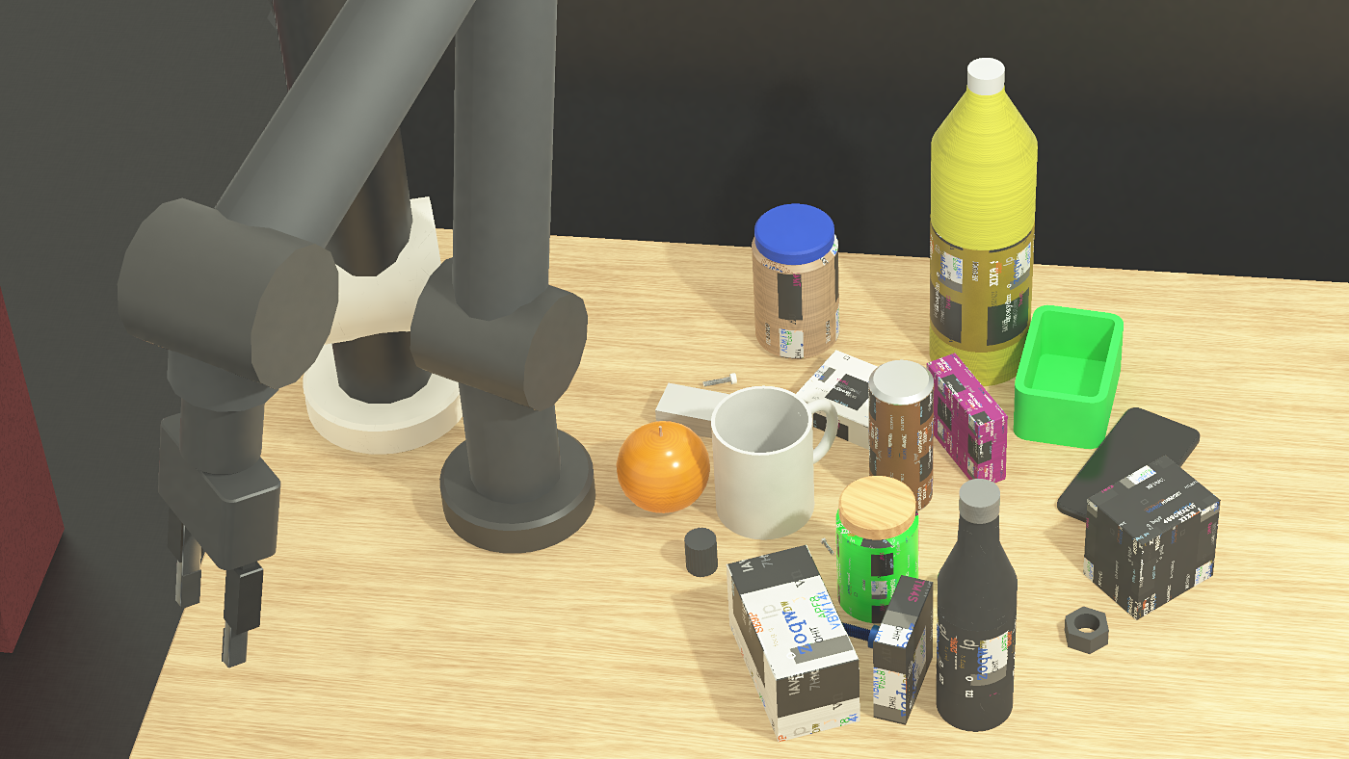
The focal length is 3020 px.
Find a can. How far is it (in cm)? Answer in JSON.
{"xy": [902, 426], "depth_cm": 245.0}
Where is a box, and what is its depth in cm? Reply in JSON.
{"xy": [903, 649], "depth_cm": 229.6}
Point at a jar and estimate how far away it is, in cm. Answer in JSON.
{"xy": [874, 544], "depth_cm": 236.9}
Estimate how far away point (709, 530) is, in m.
2.478
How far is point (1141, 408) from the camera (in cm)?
259.2
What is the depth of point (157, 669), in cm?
370.3
